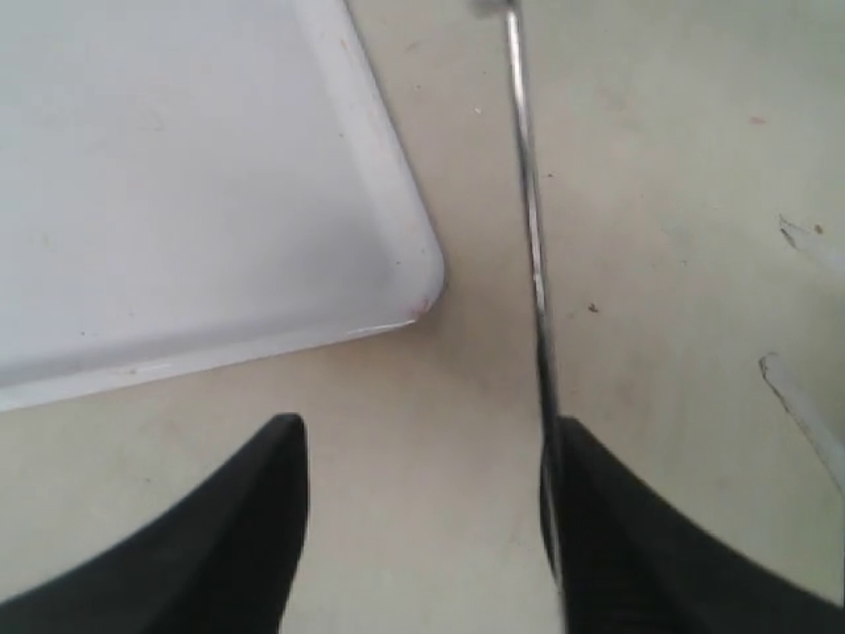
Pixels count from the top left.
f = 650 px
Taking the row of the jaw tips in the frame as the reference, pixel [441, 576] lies below it.
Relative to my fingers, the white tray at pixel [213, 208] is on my left.
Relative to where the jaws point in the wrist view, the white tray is 0.5 in up.
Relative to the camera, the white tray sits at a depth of 9.7 in.
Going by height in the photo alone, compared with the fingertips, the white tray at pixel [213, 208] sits higher.
